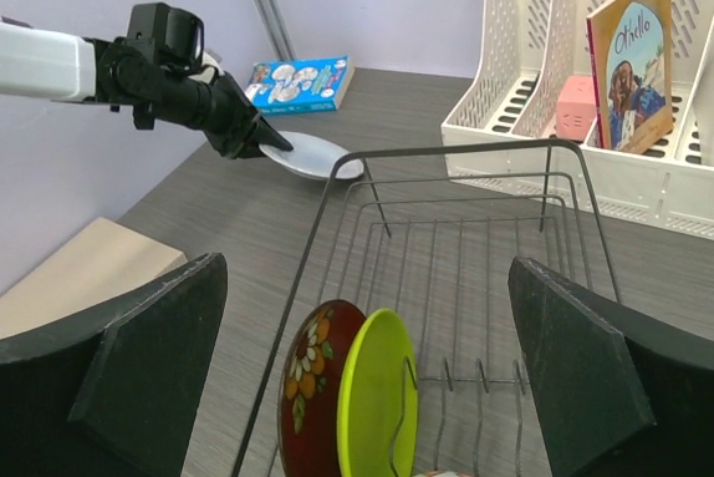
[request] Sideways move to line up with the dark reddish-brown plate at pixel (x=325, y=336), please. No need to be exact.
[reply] Left 3 cm.
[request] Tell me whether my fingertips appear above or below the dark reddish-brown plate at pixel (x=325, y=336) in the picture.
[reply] Above.
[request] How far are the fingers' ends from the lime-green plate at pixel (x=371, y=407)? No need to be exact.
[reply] 22 cm.
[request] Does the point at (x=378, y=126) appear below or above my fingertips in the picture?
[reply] Above.
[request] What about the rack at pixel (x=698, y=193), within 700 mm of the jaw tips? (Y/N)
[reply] Y.
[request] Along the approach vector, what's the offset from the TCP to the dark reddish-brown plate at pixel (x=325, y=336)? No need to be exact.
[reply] 8 cm.
